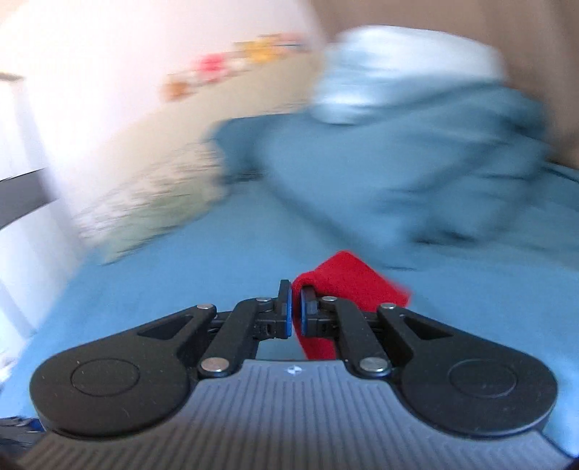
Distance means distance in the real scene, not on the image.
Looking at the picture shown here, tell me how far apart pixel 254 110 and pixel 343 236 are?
1.18m

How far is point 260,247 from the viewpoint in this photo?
55.3 centimetres

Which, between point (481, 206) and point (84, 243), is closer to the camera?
point (481, 206)

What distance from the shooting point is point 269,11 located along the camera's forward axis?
127.1 cm

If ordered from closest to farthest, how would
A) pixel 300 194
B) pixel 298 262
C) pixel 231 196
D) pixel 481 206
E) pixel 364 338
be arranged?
1. pixel 364 338
2. pixel 481 206
3. pixel 298 262
4. pixel 300 194
5. pixel 231 196

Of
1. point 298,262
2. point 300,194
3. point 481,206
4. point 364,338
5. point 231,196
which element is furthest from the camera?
point 231,196

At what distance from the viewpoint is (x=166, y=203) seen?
107.6 centimetres

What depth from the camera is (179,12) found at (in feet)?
3.83

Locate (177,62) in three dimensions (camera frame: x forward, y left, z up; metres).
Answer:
(1.274, 0.689, 0.984)

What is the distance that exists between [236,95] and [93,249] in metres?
1.27

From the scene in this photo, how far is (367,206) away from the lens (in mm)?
306

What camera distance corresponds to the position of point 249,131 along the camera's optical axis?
4.065 ft

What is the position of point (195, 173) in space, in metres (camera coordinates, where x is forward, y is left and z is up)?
(1.377, 0.533, 0.293)

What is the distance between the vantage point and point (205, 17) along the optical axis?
1.22 meters

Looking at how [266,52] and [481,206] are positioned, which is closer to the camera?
[481,206]

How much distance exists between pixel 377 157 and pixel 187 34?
1608 millimetres

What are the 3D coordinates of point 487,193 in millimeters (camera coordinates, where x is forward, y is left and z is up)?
(287, -257, 45)

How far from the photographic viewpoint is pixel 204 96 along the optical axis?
1.30 m

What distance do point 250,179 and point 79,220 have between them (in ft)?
3.84

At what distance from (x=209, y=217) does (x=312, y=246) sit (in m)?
0.59

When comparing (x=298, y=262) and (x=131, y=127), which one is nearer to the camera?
(x=298, y=262)

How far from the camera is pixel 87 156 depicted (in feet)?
4.09

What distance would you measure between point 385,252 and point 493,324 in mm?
157
